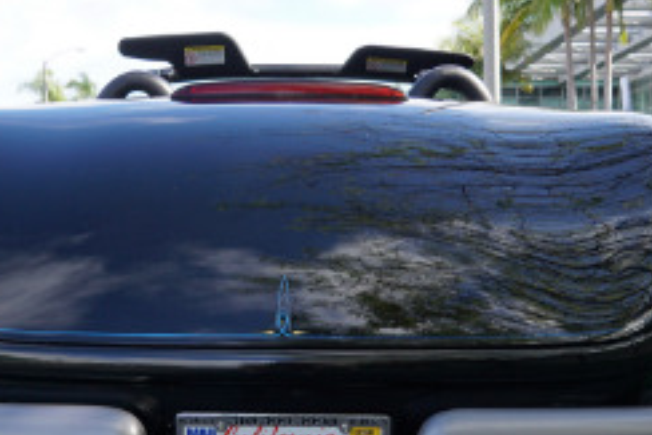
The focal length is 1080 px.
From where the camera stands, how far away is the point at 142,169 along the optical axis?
7.26ft

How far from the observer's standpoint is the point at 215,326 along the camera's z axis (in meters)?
1.97

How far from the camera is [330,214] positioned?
211cm

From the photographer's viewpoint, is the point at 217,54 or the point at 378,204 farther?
the point at 217,54

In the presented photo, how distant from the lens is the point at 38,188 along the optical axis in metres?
2.17

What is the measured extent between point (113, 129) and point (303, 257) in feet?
1.94

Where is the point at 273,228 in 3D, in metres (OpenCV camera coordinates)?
(-0.10, 0.02, 2.08)

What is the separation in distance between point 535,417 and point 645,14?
116 ft

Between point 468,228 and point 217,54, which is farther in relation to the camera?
point 217,54

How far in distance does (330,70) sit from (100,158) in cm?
179

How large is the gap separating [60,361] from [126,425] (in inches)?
8.6

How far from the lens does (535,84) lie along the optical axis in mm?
50691

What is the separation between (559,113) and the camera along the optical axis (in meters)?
2.49

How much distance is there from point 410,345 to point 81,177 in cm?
76

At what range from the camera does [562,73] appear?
47657mm

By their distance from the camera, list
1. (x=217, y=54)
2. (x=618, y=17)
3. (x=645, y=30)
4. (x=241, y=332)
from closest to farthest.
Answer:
(x=241, y=332), (x=217, y=54), (x=618, y=17), (x=645, y=30)

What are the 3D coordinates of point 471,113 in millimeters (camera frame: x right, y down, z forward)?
(339, -239, 2565)

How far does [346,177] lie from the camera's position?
2.19m

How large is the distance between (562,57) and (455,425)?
140 feet

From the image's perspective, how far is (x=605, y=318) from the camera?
2.02 metres

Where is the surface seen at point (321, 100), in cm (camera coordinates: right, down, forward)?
(-1, -29, 280)

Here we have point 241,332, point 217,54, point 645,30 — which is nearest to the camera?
point 241,332

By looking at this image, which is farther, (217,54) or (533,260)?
(217,54)
